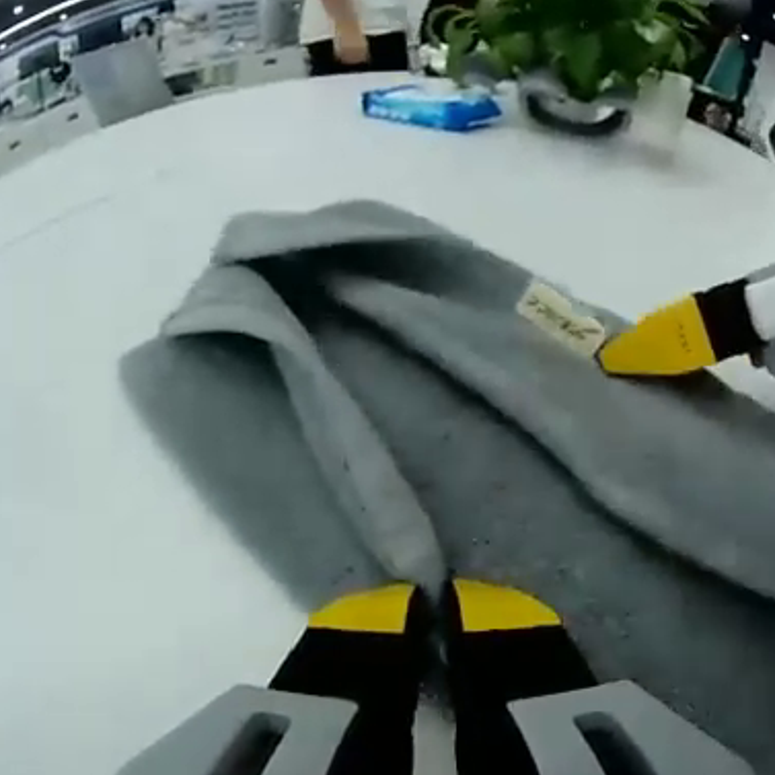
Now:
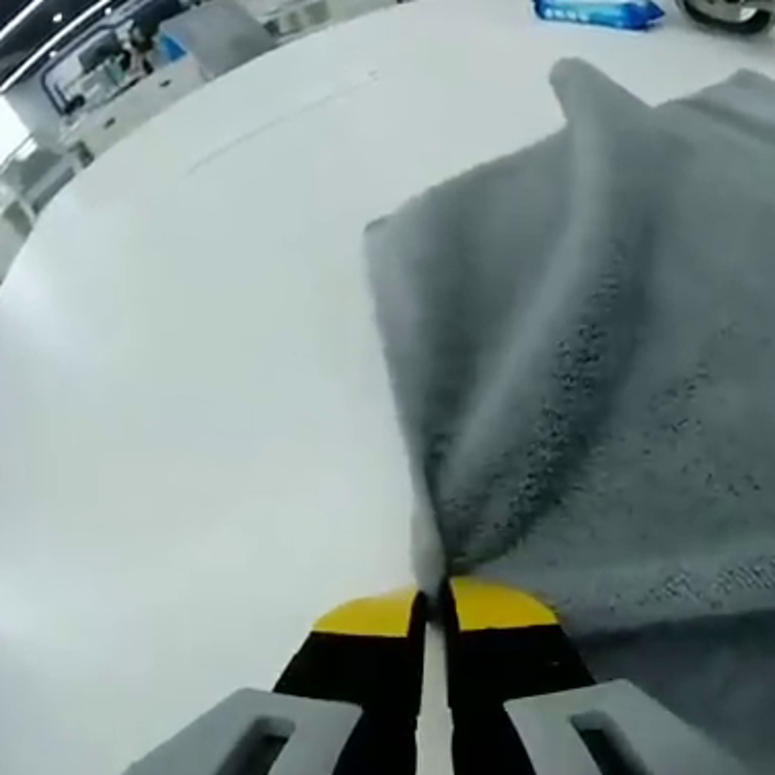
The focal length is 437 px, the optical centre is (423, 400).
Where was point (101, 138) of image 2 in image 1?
[4, 159]
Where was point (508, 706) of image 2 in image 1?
on the gripper
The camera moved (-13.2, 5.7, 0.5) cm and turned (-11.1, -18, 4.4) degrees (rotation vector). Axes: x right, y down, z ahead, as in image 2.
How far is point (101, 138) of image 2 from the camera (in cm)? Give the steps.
Match in image 1: (4, 159)
Lens distortion: too large to triangulate
Depth ≈ 156.3 cm
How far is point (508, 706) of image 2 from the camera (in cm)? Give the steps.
Match in image 1: it moves with the camera, so can't triangulate
Depth ≈ 5.7 cm
